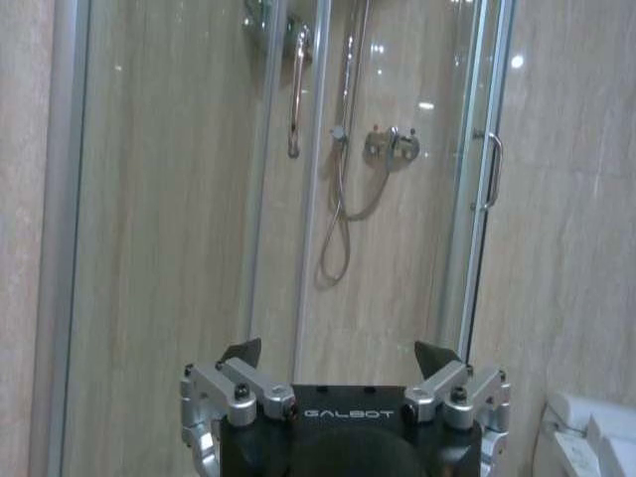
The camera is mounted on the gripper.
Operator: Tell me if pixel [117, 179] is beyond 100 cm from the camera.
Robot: No.
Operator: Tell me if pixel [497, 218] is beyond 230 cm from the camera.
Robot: No.
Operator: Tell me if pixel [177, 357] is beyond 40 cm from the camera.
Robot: Yes.
